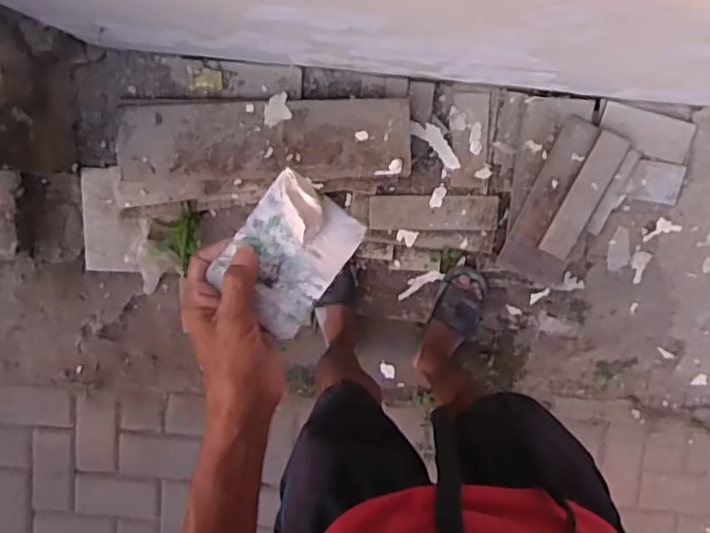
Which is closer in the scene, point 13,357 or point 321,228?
point 321,228

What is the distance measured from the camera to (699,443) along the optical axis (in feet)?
4.762

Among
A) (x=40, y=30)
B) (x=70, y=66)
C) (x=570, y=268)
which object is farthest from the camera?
(x=570, y=268)

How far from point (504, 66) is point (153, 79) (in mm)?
713

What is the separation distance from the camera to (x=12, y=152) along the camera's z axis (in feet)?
3.591

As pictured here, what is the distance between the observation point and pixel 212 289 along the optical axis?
0.456 metres

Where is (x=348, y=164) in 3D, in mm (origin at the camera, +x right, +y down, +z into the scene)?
(-13, -210, 1255)

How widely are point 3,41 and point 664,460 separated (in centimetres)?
164.9

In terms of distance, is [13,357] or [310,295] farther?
[13,357]

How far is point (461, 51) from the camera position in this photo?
102.6 centimetres

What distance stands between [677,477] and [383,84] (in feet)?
3.837

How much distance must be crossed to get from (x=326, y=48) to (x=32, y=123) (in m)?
0.568

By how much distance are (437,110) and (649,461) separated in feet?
3.244

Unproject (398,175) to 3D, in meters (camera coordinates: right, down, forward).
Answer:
(0.092, -0.191, 1.282)

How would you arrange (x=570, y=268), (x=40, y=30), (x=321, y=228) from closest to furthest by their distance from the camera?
1. (x=321, y=228)
2. (x=40, y=30)
3. (x=570, y=268)

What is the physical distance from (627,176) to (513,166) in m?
0.252

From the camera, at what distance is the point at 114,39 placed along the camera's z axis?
3.608 ft

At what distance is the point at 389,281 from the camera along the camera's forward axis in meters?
1.413

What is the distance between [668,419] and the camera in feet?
4.796

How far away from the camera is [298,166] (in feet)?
4.145

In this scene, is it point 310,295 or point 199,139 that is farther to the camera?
point 199,139

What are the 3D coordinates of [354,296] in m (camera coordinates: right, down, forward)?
(-0.002, 0.070, 1.396)

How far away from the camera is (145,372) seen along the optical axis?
1507 millimetres
